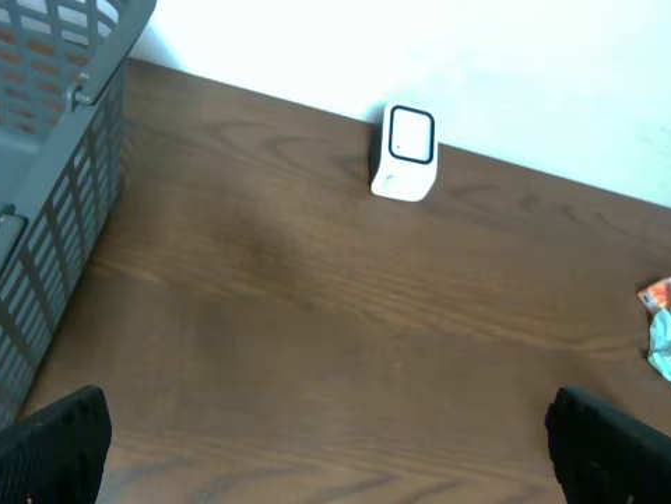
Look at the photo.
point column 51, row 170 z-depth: 10in.
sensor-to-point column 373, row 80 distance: 27in.
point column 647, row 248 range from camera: 32in.
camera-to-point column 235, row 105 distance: 27in.
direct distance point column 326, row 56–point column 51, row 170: 19in.
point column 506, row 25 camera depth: 24in.
